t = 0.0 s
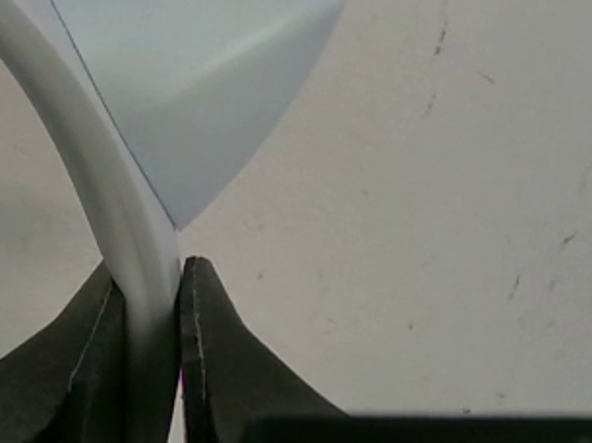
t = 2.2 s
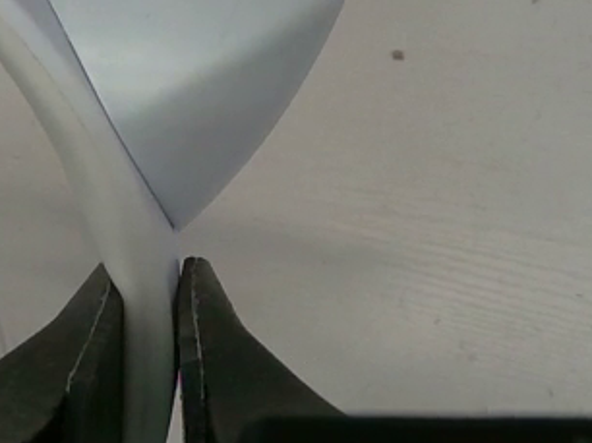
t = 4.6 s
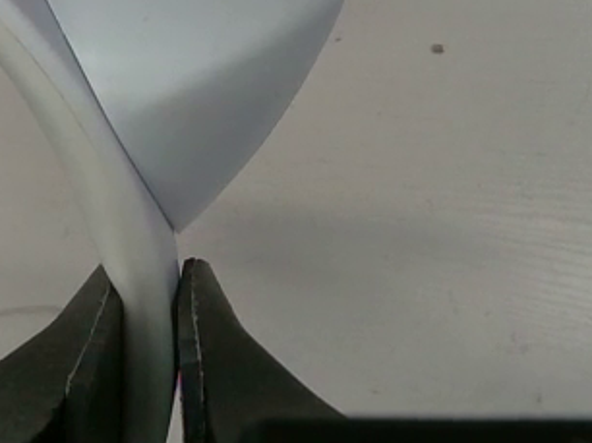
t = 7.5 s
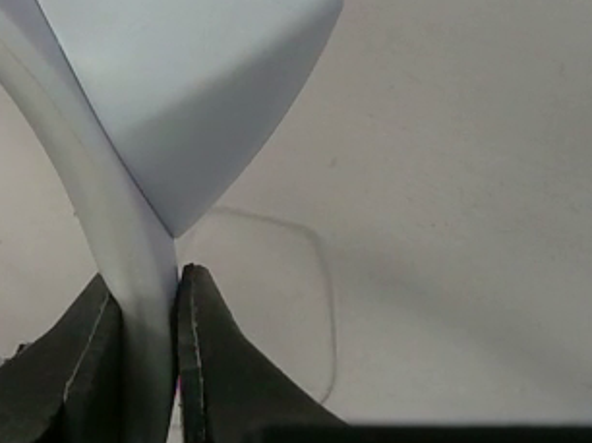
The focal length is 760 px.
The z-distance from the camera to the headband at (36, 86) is 10 cm.
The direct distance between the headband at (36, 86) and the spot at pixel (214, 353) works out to 4 cm.
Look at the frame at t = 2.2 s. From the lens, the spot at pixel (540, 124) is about 39 cm away.
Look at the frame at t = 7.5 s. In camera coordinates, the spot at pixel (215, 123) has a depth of 11 cm.
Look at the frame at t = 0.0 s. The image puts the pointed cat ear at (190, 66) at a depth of 11 cm.
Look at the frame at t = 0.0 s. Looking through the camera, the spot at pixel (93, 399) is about 9 cm away.
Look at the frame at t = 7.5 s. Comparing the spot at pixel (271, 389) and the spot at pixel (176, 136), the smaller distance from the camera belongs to the spot at pixel (271, 389).
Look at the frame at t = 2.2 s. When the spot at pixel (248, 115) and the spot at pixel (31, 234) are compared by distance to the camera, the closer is the spot at pixel (248, 115).
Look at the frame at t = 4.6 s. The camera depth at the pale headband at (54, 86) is 11 cm.
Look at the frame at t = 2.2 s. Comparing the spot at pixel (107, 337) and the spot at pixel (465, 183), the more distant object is the spot at pixel (465, 183).
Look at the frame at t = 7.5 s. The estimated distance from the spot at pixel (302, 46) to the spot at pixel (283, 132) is 46 cm.
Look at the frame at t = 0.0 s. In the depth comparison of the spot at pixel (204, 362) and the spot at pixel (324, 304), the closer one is the spot at pixel (204, 362).
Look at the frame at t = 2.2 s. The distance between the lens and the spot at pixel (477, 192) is 39 cm.
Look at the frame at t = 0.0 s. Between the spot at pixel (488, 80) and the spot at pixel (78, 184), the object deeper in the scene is the spot at pixel (488, 80).
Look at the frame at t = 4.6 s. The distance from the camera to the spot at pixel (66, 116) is 11 cm.
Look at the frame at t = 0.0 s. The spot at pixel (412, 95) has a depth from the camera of 40 cm.
